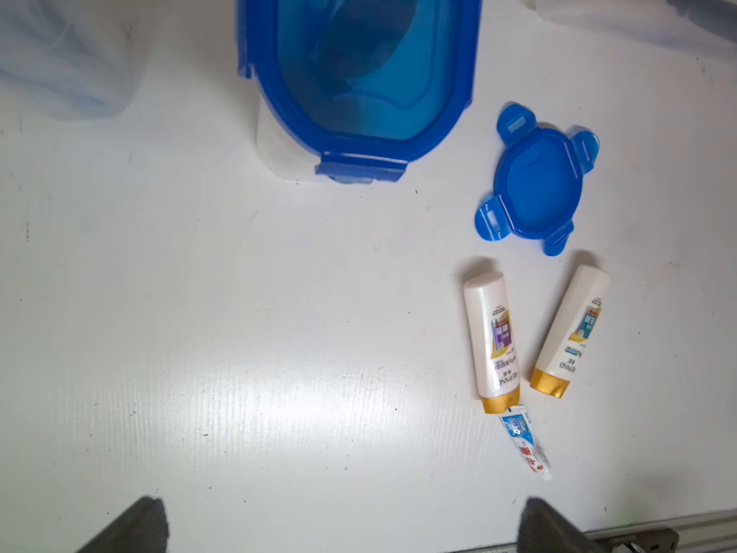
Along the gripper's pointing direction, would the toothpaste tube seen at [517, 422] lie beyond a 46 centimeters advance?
no
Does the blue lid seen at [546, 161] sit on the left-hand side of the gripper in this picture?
no
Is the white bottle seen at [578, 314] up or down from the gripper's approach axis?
down
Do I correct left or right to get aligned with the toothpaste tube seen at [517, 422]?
right
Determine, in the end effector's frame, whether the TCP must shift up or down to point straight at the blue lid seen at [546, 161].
up
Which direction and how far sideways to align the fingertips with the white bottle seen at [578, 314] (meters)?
right: 0.217 meters
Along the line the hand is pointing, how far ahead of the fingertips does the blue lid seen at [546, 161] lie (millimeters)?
~265 millimeters
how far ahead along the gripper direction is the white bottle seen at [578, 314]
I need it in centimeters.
~23.2 centimeters
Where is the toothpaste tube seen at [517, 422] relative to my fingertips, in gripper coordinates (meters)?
right: 0.172 meters; down: 0.160 meters; forward: 0.206 meters
